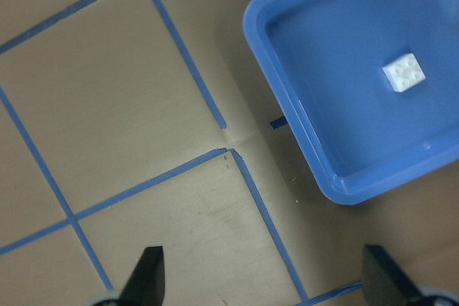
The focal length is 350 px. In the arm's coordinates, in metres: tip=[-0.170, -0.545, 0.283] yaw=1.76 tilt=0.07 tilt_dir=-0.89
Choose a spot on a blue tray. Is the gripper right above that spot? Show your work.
Blue tray: at (375, 3)
Where the gripper would land: (262, 138)
Gap right in the image ≈ 0.135 m
Gap up in the image ≈ 0.163 m
Image right, in the arm's axes = (cos(yaw), sin(yaw)) = (cos(1.76), sin(1.76)) = (-0.188, 0.982)
Image up, in the arm's axes = (-sin(yaw), cos(yaw)) = (-0.982, -0.188)
Move = gap right × image right + gap up × image up = 0.135 × (-0.188, 0.982) + 0.163 × (-0.982, -0.188) = (-0.185, 0.102) m
Target = tip + move = (-0.170, -0.545) + (-0.185, 0.102) = (-0.355, -0.443) m
Distance to move = √((-0.185)² + 0.102²) = 0.211 m
Lined up (within 0.02 m)? 0.211 ≥ 0.02, so no
